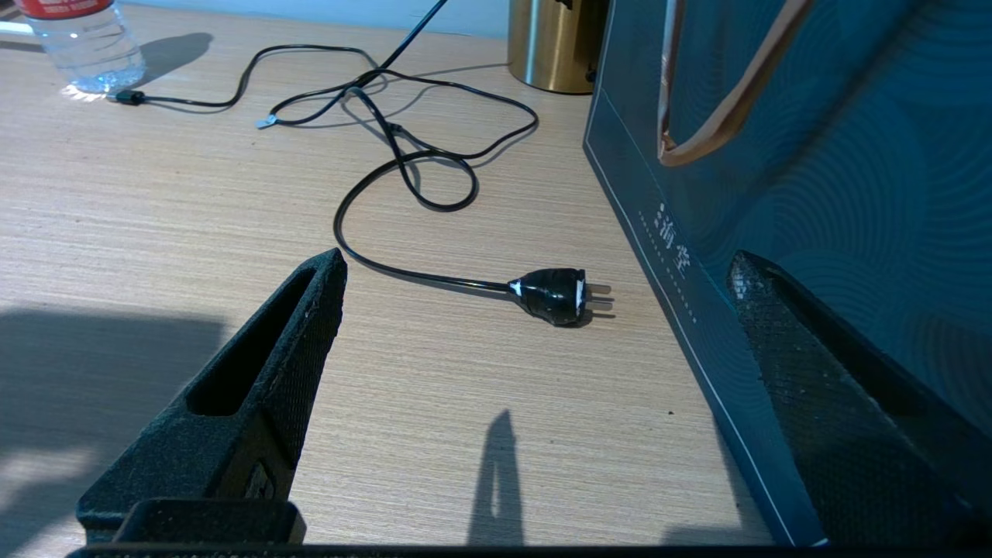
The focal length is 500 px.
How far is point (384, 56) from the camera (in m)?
0.529
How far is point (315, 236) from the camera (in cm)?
33.7
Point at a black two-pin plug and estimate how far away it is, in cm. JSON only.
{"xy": [552, 291], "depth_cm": 28.8}
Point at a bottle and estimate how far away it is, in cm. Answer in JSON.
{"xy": [84, 36], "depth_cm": 41.3}
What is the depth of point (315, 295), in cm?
9.7
